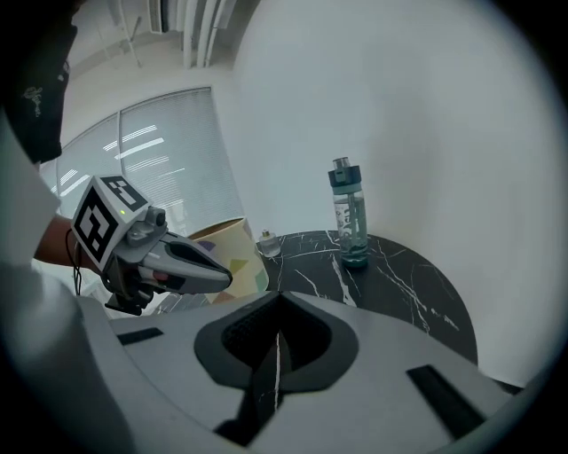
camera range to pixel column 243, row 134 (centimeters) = 120.6
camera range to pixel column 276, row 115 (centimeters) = 76.2
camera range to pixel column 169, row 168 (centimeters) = 104.5
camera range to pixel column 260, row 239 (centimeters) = 49.5
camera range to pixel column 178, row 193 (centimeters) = 113.1
